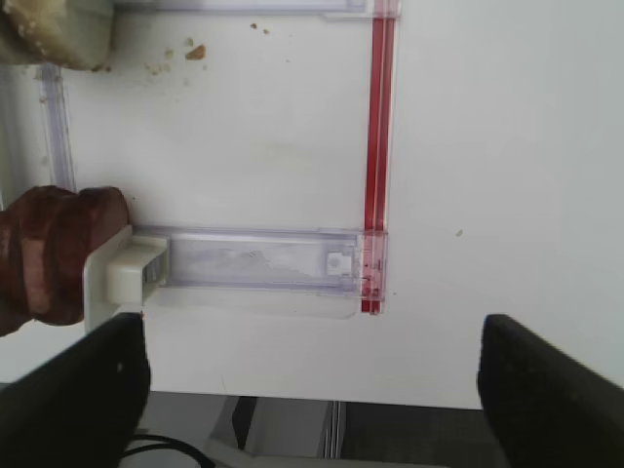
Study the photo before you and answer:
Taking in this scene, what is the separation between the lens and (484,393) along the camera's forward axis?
11.6 cm

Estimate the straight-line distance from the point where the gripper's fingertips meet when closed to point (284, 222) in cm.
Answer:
13.8

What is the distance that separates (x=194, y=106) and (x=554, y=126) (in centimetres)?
17.6

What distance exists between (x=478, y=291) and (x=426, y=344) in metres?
0.04

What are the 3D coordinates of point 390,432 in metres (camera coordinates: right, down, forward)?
(0.162, 0.456, 1.024)

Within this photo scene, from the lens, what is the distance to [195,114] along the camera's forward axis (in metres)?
0.24

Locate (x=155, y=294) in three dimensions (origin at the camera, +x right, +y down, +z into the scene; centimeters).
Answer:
(-9.0, 4.3, 26.9)

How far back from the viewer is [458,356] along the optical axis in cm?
26.6

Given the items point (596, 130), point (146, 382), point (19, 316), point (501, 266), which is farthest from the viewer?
point (501, 266)

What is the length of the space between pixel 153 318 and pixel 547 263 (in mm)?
217

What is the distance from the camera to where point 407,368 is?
27.0cm

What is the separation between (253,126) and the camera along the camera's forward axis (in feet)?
0.79

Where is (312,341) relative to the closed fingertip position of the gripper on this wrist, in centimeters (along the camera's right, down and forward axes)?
(-0.1, 3.6, 15.1)

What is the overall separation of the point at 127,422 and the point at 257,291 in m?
0.16

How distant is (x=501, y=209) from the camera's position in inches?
9.59

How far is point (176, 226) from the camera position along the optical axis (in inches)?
10.12

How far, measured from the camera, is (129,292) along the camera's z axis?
221mm

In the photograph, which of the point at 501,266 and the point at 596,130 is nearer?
the point at 596,130

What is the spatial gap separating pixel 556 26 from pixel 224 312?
0.22 meters

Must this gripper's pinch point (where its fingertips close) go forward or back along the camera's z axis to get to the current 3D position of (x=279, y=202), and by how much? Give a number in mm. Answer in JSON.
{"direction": "forward", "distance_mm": 131}

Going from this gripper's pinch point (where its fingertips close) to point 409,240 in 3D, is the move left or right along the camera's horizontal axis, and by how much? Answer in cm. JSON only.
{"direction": "right", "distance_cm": 5.0}

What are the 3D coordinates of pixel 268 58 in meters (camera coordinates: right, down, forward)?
(-0.022, -0.078, 0.231)

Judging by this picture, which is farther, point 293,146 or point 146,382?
point 293,146

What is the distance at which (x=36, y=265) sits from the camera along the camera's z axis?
201 millimetres

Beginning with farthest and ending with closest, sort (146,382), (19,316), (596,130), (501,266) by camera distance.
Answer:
(501,266), (596,130), (19,316), (146,382)

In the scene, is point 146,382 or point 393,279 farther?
point 393,279

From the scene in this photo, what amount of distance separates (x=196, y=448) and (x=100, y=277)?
1.076 ft
